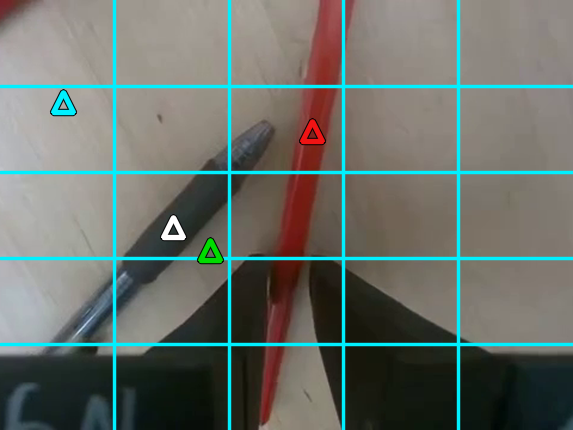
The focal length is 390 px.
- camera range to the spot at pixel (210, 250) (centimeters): 11.2
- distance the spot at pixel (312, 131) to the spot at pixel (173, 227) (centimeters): 4.6
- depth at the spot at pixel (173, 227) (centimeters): 10.6
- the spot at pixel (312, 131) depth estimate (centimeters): 9.8
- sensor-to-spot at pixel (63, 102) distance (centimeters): 10.1
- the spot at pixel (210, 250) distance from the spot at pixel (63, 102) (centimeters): 5.8
